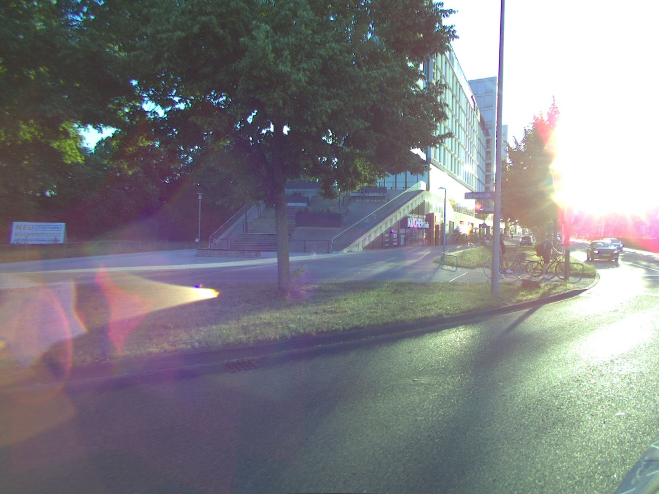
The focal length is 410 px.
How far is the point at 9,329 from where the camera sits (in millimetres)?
6495

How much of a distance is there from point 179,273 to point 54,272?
13.9 ft

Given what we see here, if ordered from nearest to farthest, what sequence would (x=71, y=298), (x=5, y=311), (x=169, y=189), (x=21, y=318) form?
(x=21, y=318)
(x=5, y=311)
(x=71, y=298)
(x=169, y=189)

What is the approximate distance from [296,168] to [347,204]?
99.0 ft

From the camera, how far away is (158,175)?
52.7 metres

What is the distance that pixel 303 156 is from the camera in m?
9.10

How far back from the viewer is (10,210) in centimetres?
3133

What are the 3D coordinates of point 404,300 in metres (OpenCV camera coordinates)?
(1.77, 1.20, 9.58)

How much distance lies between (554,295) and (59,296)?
1271 centimetres

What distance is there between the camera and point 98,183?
38.9m

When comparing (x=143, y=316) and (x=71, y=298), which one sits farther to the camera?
(x=71, y=298)

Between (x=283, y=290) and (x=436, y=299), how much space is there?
3.91 m

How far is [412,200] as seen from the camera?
4296 centimetres

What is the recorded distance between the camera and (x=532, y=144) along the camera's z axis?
29629mm

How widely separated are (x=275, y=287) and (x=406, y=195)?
35.1 m

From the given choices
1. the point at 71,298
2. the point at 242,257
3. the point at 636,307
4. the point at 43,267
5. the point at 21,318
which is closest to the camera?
the point at 21,318

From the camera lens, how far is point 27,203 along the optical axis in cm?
3137

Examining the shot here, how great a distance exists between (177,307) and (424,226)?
40.6 metres

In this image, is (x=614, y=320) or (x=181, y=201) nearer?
(x=614, y=320)

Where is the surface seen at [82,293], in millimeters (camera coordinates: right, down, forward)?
(-6463, 1174, 10840)

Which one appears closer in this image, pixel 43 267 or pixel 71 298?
pixel 71 298

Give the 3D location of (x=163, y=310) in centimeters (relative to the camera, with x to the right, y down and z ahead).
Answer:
(-338, 125, 839)

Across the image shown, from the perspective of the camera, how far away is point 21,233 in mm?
27872
